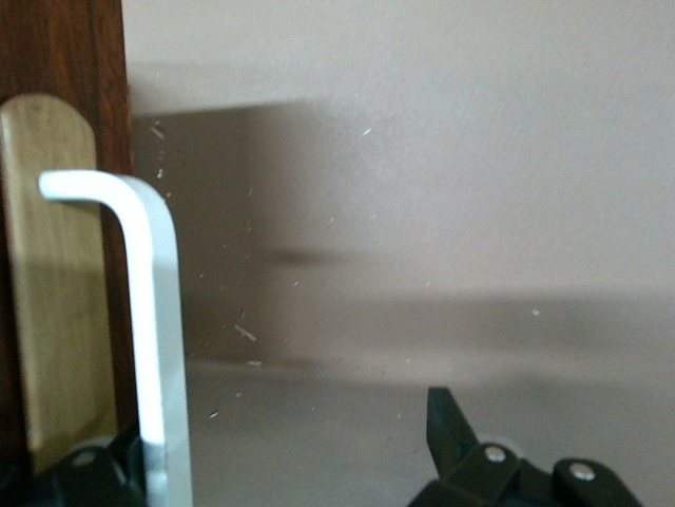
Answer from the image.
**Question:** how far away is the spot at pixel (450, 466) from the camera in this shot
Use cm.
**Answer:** 11.6 centimetres.

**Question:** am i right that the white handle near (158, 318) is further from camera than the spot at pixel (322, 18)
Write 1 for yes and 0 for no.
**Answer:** 0

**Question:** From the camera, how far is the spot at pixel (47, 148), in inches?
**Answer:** 4.5 inches.

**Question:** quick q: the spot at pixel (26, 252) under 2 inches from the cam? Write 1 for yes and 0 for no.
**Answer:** 0

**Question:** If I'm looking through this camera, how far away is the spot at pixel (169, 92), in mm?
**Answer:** 266 millimetres.

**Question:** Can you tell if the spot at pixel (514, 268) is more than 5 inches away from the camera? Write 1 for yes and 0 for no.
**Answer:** 1

